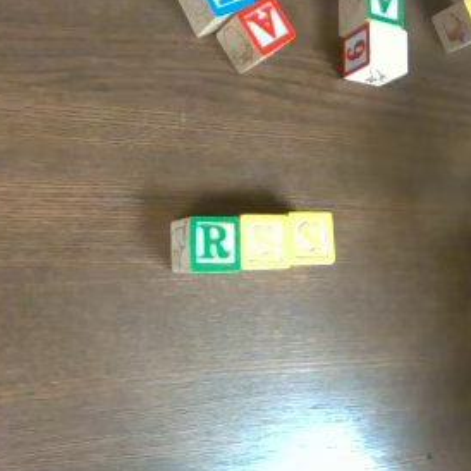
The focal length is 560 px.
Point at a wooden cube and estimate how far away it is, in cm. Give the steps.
Location: (258, 31)
Edges: (227, 52), (284, 14)
Span in the image = √((284 - 227)² + (52 - 14)²) = 69 px
Real span ≈ 4.1 cm
Depth = focal length · real span / span in the image = 560 · 4.1 / 69 = 33.3 cm
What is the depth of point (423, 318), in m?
0.381
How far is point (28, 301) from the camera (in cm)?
29.6
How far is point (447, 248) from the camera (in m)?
0.398
